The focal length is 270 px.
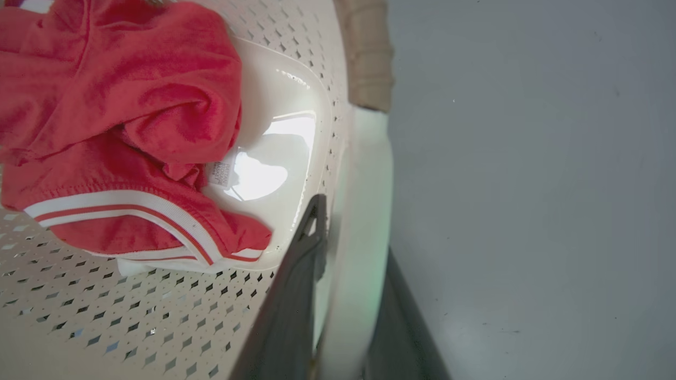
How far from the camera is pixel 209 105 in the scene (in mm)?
184

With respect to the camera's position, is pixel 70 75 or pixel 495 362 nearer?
pixel 70 75

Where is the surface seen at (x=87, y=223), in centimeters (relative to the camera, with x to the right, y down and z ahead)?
(-16.4, 2.2, 16.7)

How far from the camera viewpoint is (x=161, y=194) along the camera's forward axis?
18.7cm

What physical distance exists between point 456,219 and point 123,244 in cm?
28.5

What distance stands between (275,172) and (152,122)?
96 mm

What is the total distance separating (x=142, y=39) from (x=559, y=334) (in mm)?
450

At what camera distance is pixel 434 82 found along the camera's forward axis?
0.835 feet

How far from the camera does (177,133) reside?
0.18 metres

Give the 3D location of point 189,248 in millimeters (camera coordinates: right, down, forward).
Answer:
(-110, 44, 195)

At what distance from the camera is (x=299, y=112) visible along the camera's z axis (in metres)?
0.23

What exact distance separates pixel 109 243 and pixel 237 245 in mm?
85

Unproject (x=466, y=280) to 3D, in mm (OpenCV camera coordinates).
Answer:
(132, 93, 276)

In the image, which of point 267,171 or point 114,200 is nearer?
point 114,200

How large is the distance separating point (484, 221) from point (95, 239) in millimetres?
327

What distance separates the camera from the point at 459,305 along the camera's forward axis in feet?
0.91

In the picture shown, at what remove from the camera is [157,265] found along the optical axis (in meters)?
0.19

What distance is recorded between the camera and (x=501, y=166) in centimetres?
26.3

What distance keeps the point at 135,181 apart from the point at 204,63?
0.310 ft

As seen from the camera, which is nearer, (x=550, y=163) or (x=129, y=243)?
(x=129, y=243)

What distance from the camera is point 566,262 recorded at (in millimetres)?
273
